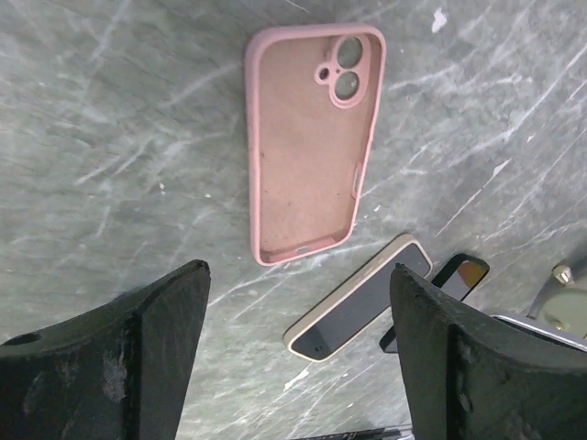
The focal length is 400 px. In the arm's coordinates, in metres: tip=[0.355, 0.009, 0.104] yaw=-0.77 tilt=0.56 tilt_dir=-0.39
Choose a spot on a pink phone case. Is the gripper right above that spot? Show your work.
Pink phone case: at (311, 123)
Going straight down, the gripper lands at: (215, 156)
Error right in the picture: about 0.057 m
Error up in the picture: about 0.007 m
Picture right, in the arm's axes = (cos(yaw), sin(yaw)) = (cos(-0.77), sin(-0.77)) = (0.718, -0.696)
Picture up, in the arm's axes = (-sin(yaw), cos(yaw)) = (0.696, 0.718)
Move = error right * picture right + error up * picture up = 0.057 * (0.718, -0.696) + 0.007 * (0.696, 0.718) = (0.046, -0.035) m
Target = tip + move = (0.355, 0.009) + (0.046, -0.035) = (0.401, -0.026) m
Length of the move = sqrt(0.046^2 + (-0.035)^2) = 0.058 m
Lined up (within 0.02 m)? 0.058 >= 0.02, so no
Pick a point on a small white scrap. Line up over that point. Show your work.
Small white scrap: at (440, 18)
Going straight down, the gripper lands at: (215, 156)
Error right in the picture: about 0.141 m
Error up in the picture: about 0.054 m
Picture right, in the arm's axes = (cos(yaw), sin(yaw)) = (cos(-0.77), sin(-0.77)) = (0.718, -0.696)
Picture up, in the arm's axes = (-sin(yaw), cos(yaw)) = (0.696, 0.718)
Move = error right * picture right + error up * picture up = 0.141 * (0.718, -0.696) + 0.054 * (0.696, 0.718) = (0.139, -0.059) m
Target = tip + move = (0.355, 0.009) + (0.139, -0.059) = (0.494, -0.050) m
Length of the move = sqrt(0.139^2 + (-0.059)^2) = 0.151 m
Lined up already (within 0.02 m)? 0.151 >= 0.02, so no
